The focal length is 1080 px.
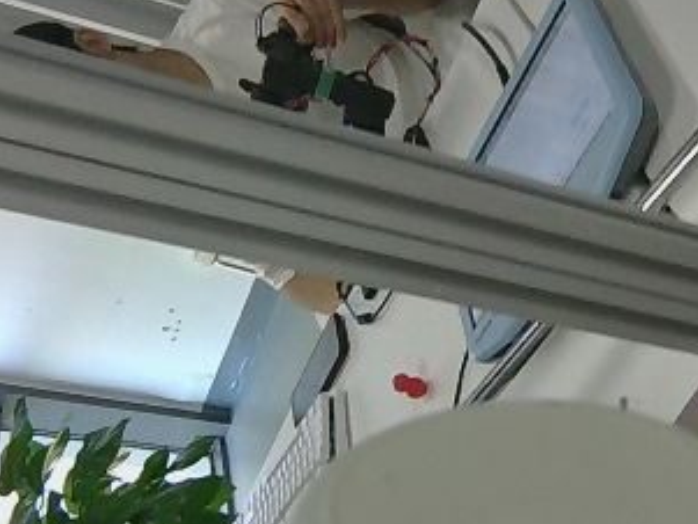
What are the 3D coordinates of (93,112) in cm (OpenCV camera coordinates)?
(-9.6, -5.7, 41.9)

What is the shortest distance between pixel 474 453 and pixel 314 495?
0.064 ft

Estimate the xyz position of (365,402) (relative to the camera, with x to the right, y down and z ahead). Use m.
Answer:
(0.019, 0.159, 1.234)

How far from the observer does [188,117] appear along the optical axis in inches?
16.89

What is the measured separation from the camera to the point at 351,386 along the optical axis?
129.1 centimetres

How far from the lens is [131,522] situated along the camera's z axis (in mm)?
2984

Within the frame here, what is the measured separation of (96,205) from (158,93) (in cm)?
5.2

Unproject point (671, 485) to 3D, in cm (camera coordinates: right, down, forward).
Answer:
(3.6, 2.5, 11.8)

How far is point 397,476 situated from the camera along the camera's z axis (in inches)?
5.01

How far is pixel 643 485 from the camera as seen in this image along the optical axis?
119 millimetres

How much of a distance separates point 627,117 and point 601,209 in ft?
1.09

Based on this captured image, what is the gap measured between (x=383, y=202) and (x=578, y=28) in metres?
0.51

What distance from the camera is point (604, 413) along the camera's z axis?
133 millimetres

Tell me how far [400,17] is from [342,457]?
1294 mm

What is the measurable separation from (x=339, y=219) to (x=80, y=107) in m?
0.12

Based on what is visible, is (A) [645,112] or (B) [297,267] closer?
(B) [297,267]

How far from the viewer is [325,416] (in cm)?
129.0

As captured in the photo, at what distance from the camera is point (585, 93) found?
87.2 centimetres

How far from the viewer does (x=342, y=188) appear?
46.0cm
